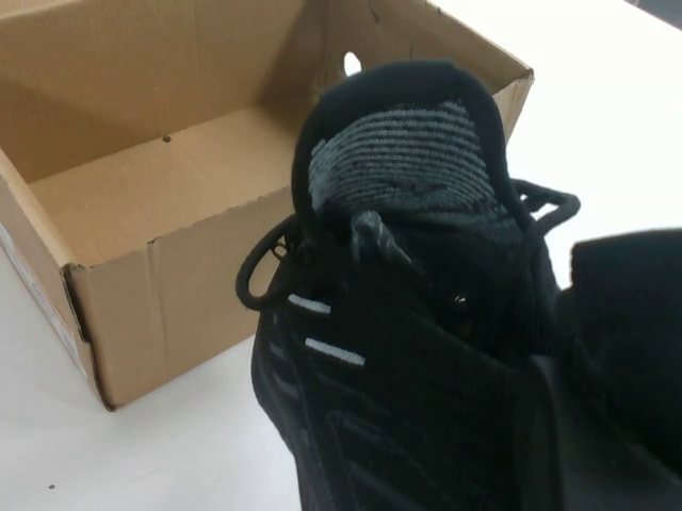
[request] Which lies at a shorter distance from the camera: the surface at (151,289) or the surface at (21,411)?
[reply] The surface at (151,289).
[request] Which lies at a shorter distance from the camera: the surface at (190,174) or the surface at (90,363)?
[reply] The surface at (90,363).
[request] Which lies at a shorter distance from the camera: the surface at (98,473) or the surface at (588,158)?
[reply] The surface at (98,473).
